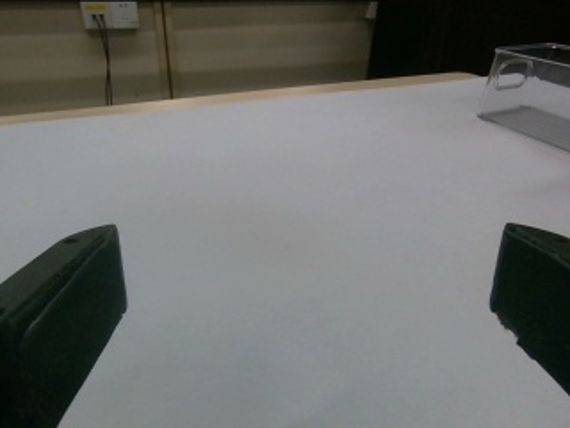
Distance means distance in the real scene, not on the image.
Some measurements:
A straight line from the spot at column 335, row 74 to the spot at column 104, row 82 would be 102 cm long.
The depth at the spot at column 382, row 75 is 151 cm.
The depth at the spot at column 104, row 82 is 133 cm.
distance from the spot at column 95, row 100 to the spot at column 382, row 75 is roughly 107 cm
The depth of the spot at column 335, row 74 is 183 cm.
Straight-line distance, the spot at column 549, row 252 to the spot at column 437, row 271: 15 cm.
